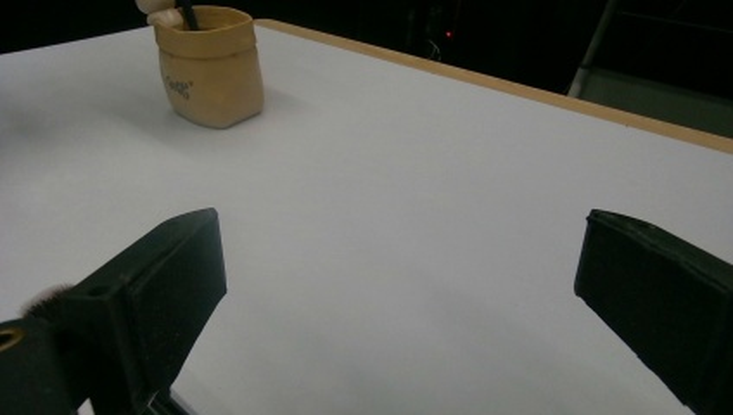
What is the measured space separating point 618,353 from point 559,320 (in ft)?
0.086

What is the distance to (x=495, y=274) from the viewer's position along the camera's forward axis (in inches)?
7.90

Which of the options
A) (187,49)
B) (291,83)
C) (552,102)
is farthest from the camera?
(552,102)

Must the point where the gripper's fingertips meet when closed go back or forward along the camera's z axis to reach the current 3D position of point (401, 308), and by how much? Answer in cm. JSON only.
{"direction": "forward", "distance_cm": 6.9}

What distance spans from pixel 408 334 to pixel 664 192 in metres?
0.225

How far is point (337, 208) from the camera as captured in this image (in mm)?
237

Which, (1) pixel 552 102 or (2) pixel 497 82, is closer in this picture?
(1) pixel 552 102

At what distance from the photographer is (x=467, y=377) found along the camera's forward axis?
6.14 inches

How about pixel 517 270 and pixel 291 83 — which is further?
pixel 291 83

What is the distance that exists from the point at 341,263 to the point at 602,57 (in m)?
1.607

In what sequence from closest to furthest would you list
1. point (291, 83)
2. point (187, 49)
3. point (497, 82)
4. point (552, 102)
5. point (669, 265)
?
point (669, 265)
point (187, 49)
point (291, 83)
point (552, 102)
point (497, 82)

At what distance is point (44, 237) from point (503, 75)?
1721mm

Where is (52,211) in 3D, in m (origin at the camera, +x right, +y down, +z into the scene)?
(-0.188, 0.003, 0.224)

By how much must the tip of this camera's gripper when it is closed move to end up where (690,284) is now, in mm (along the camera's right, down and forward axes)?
(47, 7, -48)

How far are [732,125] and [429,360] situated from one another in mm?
1688

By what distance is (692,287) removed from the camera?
2.53 inches

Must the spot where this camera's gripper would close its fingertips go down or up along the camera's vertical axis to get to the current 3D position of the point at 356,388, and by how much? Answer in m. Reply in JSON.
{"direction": "down", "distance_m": 0.066}

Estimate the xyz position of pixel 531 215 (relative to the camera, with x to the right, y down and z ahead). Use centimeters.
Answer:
(10.6, 0.5, 24.0)

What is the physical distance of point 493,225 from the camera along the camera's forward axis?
0.231 metres

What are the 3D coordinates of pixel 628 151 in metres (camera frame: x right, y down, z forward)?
(0.217, -0.046, 0.308)

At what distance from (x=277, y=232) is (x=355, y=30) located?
1.447m

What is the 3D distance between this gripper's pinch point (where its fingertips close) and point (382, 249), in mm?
101

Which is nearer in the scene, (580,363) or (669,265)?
(669,265)

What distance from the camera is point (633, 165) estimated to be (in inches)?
11.54

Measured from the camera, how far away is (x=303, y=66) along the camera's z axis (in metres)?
0.428

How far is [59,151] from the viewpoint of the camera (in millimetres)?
275

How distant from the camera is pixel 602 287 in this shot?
83 mm
